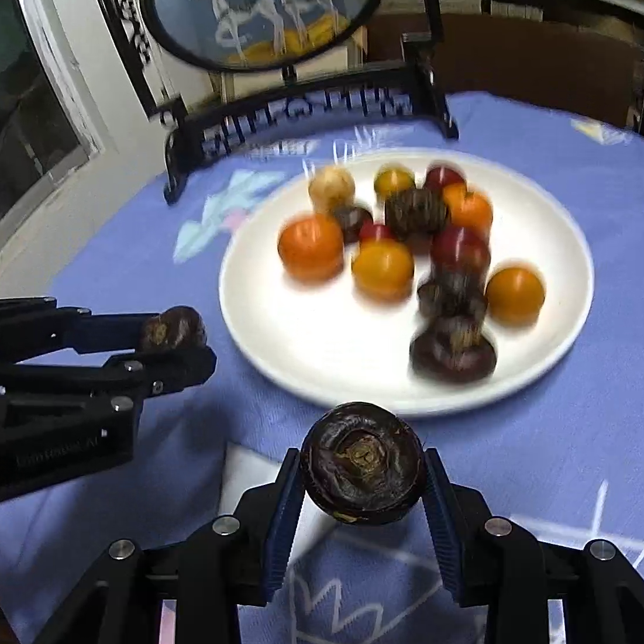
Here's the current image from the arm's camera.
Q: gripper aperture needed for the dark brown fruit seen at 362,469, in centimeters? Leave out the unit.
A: 4
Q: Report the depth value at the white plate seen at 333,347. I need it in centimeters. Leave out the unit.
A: 22
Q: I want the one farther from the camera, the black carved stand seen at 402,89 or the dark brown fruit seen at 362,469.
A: black carved stand
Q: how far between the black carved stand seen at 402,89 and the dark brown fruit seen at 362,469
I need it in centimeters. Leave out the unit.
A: 48
